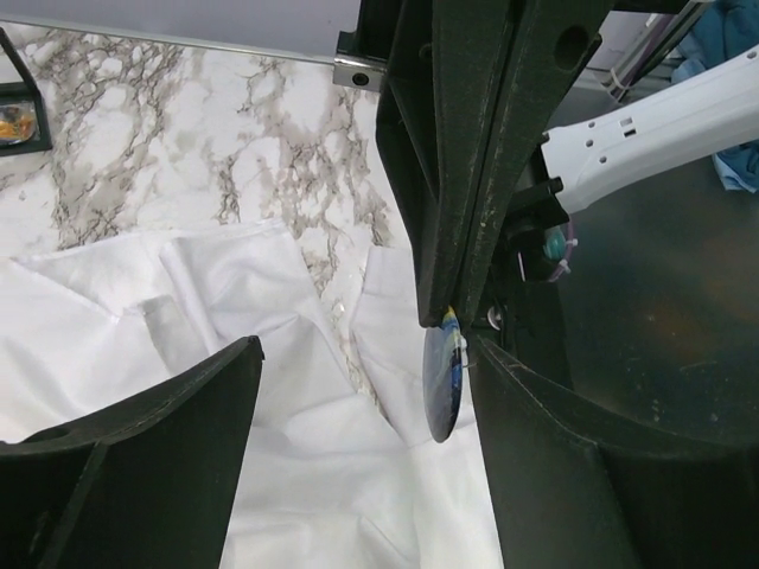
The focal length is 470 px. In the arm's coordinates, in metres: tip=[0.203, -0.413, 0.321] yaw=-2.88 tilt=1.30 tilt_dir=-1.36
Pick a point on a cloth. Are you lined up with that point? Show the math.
Cloth: pixel (340, 488)
Spot straight below the gripper: (312, 441)
Offset right in the image ≈ 0.019 m
Offset up in the image ≈ -0.038 m
Image right, in the arm's axes = (cos(yaw), sin(yaw)) = (cos(-2.88), sin(-2.88)) = (-0.966, -0.259)
Image up, in the arm's axes = (-sin(yaw), cos(yaw)) = (0.259, -0.966)
Move = offset right × image right + offset up × image up = 0.019 × (-0.966, -0.259) + (-0.038) × (0.259, -0.966) = (-0.028, 0.032) m
Goal = tip + move = (0.203, -0.413) + (-0.028, 0.032) = (0.175, -0.381) m
Distance to move = √((-0.028)² + 0.032²) = 0.043 m
Lined up (within 0.02 m)? 0.043 ≥ 0.02, so no
